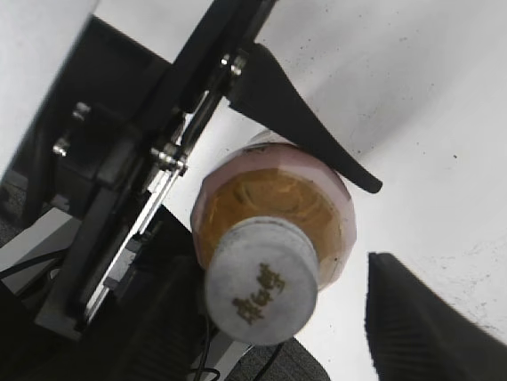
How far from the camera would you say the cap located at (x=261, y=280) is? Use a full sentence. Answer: From where the picture was taken, the cap located at (x=261, y=280) is about 4.3 inches away.
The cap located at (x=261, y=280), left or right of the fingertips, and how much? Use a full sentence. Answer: Lining my fingers up with the cap located at (x=261, y=280) takes a sideways move of 0.2 inches to the left.
